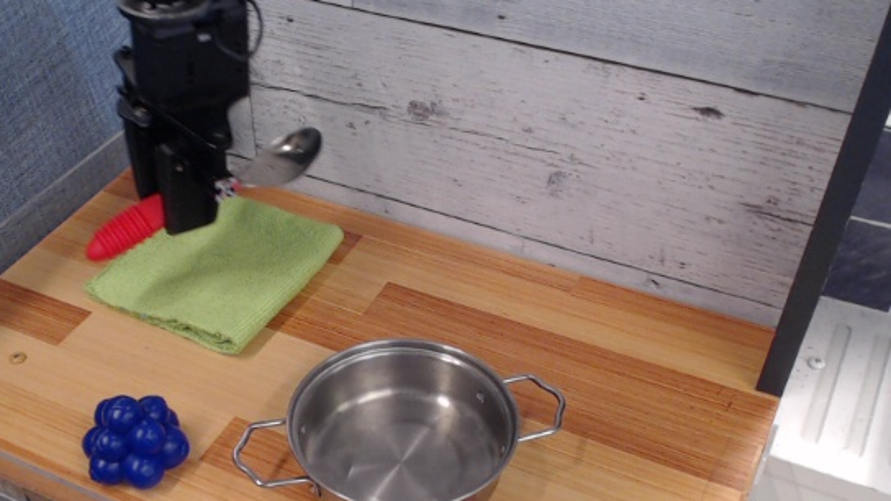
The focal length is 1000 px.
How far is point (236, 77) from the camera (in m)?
0.455
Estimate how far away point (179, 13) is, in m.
0.413
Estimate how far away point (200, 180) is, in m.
0.451
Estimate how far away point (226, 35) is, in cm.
43.9
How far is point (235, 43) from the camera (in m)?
0.444
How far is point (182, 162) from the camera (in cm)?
45.0
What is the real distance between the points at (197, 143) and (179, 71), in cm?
3.2
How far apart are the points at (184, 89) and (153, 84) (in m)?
0.014
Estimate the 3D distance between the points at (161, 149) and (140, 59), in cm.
4.0
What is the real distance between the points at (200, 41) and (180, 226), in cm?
8.7
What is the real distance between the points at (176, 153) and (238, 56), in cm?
5.2
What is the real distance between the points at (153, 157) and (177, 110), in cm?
5.0
